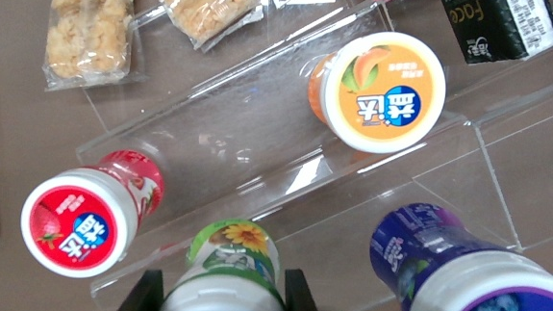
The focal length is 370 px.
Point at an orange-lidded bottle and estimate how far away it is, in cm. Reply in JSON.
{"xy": [383, 90], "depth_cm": 16.4}
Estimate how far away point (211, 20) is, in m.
0.276
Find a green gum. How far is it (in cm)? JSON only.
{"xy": [225, 310], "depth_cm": 11.6}
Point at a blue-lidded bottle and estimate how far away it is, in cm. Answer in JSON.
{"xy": [476, 310], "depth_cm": 11.5}
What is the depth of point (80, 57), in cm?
28.0
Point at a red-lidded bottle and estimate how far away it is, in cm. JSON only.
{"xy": [82, 219], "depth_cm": 18.2}
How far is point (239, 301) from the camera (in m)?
0.120
